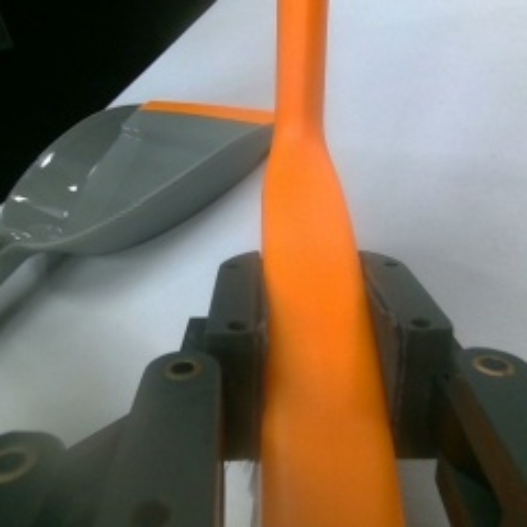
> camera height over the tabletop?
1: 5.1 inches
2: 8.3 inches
1
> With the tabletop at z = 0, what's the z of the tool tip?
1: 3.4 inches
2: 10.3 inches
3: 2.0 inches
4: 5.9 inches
3
